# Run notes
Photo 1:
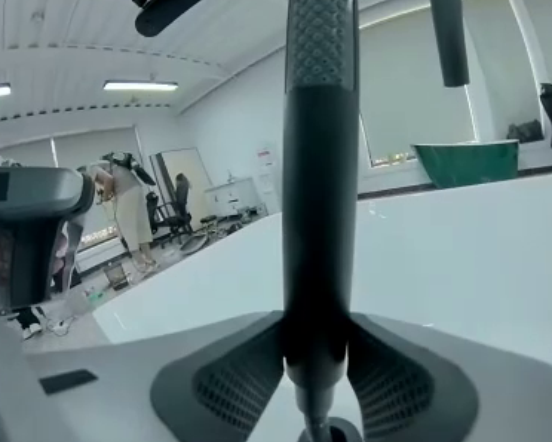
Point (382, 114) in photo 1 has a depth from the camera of 11 feet.
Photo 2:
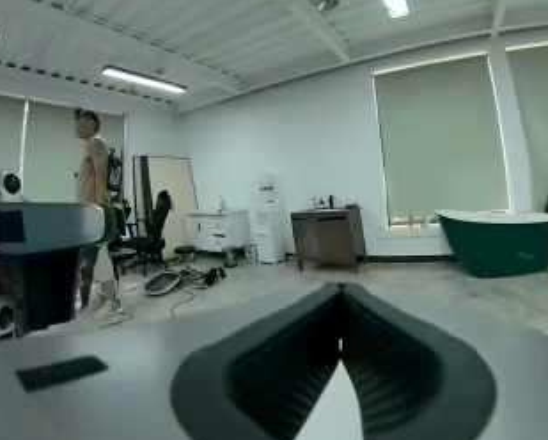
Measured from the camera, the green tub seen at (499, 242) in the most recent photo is 8 feet away.
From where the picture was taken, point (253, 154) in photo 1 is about 15 feet away.
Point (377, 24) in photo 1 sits 9 feet from the camera.
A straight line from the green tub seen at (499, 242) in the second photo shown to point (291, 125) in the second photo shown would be 12 feet long.
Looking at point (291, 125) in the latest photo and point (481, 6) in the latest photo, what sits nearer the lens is point (481, 6) in the latest photo.
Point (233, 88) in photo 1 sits 14 feet from the camera.
